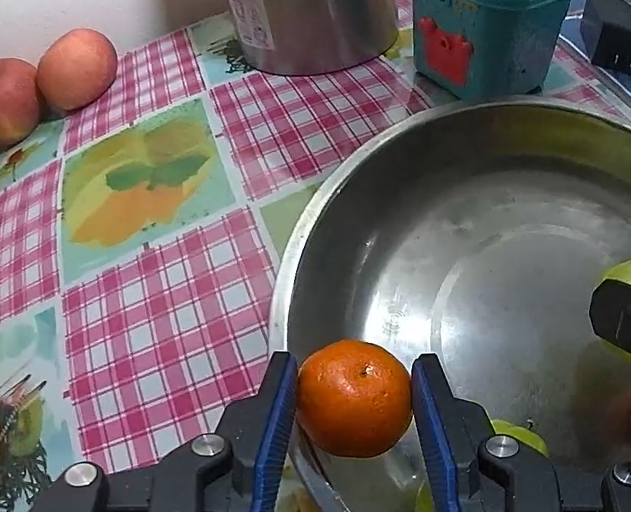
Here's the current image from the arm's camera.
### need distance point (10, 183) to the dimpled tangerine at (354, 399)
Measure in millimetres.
Roughly 328 mm.

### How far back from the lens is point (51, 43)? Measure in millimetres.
Around 318 mm.

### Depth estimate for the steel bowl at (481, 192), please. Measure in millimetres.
Maybe 204 mm.

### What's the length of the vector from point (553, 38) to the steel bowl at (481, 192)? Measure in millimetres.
About 114 mm, straight-line.

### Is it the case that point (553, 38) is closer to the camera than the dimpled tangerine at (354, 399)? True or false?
False

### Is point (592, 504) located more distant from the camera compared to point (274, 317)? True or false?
False

